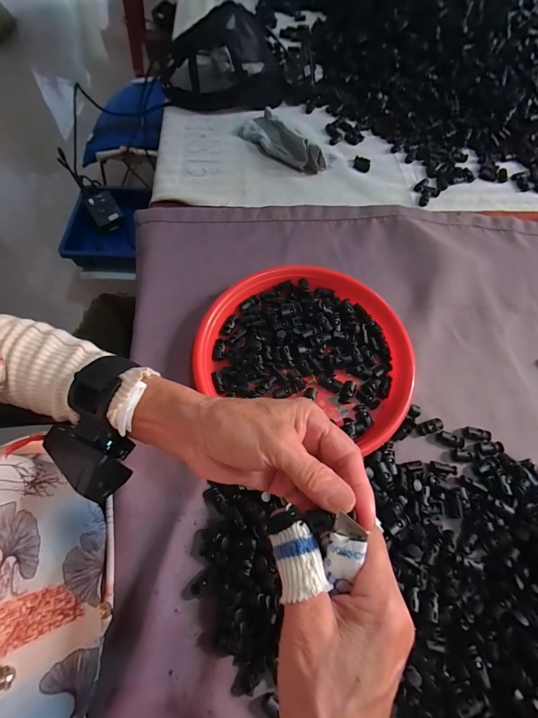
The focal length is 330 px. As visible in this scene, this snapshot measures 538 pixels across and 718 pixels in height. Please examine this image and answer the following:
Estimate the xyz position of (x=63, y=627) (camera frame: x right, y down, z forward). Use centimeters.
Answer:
(-15.0, 19.5, 23.9)

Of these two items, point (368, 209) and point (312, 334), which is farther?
point (368, 209)

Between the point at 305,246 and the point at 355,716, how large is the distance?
487mm

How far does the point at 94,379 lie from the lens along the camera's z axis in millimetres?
228

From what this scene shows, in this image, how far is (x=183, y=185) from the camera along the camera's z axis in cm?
54.5

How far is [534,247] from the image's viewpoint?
0.513m

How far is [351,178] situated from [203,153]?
26.1 cm

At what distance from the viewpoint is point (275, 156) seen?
1.874 ft

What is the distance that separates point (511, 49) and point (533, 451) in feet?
2.346

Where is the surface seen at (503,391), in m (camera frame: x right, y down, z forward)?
(0.296, 0.041, 0.416)

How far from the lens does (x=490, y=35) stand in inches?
23.63

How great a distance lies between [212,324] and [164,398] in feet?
0.665

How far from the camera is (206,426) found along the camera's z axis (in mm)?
203

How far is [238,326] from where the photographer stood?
16.79 inches

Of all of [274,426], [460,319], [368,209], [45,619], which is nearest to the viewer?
[274,426]

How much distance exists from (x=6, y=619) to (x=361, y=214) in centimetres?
59.1

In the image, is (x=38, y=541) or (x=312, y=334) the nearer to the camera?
(x=38, y=541)

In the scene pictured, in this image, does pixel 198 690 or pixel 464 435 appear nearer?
pixel 198 690

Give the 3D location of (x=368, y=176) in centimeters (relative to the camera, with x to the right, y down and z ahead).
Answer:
(17.2, -31.6, 57.0)

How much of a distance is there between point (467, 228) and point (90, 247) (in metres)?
0.840

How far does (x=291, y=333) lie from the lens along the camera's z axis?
0.408 meters

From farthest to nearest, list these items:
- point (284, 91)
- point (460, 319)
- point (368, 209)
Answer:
point (284, 91)
point (368, 209)
point (460, 319)

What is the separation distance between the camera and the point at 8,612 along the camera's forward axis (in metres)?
0.215
